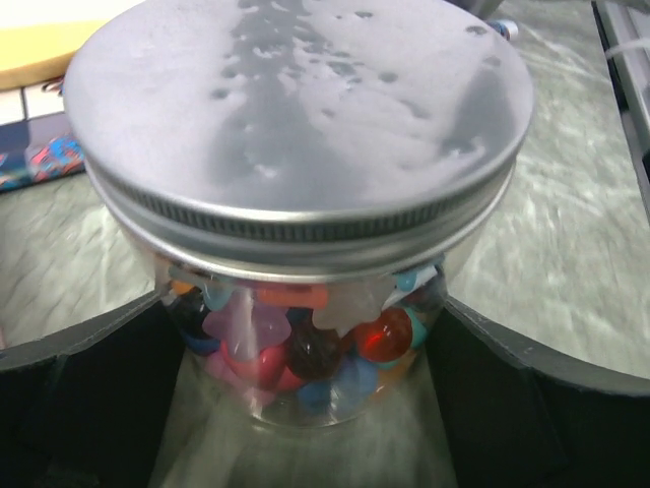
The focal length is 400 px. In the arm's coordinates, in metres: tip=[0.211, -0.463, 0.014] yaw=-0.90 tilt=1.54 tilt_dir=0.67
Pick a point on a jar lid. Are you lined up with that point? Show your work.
Jar lid: at (280, 139)
Where the gripper would land if it went straight down: (307, 293)
Error right in the picture ≈ -0.006 m
Error up in the picture ≈ -0.028 m (measured parallel to the ground, though from here the point appears above the landing spot)
Picture right, in the arm's axes = (cos(yaw), sin(yaw)) = (cos(-0.90), sin(-0.90)) = (0.622, -0.783)
Picture up, in the arm's axes = (-sin(yaw), cos(yaw)) = (0.783, 0.622)
Move = error right × picture right + error up × picture up = -0.006 × (0.622, -0.783) + (-0.028) × (0.783, 0.622) = (-0.026, -0.013) m
Target = tip + move = (0.211, -0.463) + (-0.026, -0.013) = (0.185, -0.476) m
Distance to move = √((-0.026)² + (-0.013)²) = 0.029 m
Lined up (within 0.02 m)? 0.029 ≥ 0.02, so no
